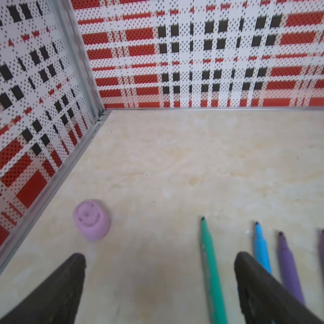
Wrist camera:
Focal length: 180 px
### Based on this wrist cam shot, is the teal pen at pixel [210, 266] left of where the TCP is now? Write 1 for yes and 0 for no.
0

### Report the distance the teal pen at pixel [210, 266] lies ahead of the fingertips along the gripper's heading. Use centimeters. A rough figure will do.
8 cm or so.

